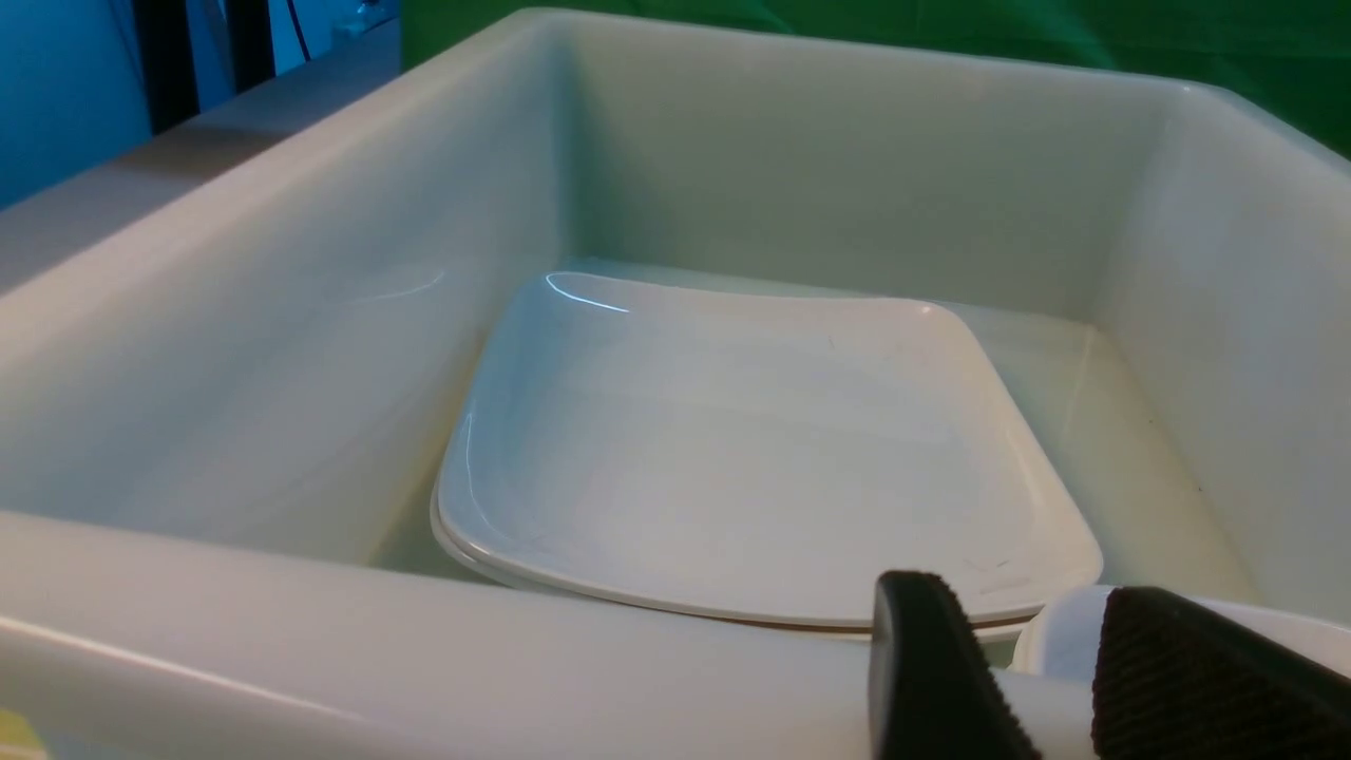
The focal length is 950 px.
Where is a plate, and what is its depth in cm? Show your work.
Position in the image: (729, 450)
Edge pixels: (456, 431), (1058, 479)
Size in pixels = √((1058 − 456)² + (479 − 431)²) = 604 px
Physical size ≈ 23.7 cm
Depth = focal length × physical size ÷ size in pixels = 950 × 23.7 ÷ 604 = 37.3 cm
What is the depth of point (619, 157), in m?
0.590
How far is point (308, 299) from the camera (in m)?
0.297
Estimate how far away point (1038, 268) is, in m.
0.573
